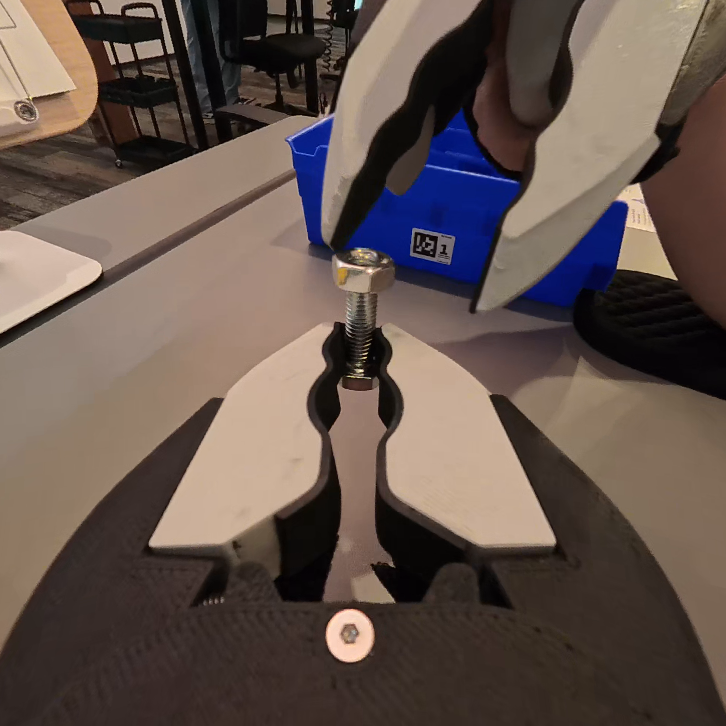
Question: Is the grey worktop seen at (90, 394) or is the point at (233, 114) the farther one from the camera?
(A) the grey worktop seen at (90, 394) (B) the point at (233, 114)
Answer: B

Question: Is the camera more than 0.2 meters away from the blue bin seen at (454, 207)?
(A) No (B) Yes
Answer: B

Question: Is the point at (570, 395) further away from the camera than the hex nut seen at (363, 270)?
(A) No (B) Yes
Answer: B

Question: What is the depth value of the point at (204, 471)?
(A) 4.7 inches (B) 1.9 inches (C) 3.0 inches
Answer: C

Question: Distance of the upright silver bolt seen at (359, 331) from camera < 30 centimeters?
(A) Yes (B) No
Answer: A

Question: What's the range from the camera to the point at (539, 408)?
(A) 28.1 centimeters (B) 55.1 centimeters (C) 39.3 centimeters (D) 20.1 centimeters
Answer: A

